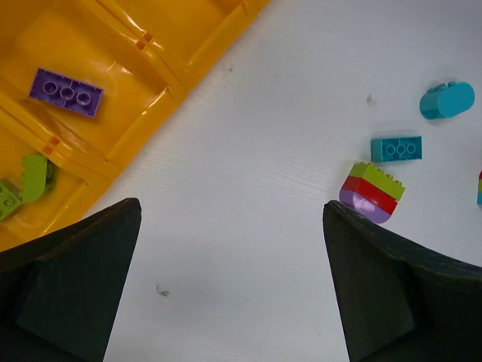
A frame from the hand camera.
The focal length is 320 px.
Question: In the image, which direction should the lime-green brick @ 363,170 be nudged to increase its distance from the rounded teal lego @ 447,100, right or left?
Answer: Left.

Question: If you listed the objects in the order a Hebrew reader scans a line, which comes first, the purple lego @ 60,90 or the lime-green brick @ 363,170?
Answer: The lime-green brick.

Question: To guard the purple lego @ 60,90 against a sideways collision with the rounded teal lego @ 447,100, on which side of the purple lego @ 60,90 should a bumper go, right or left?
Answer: Right.

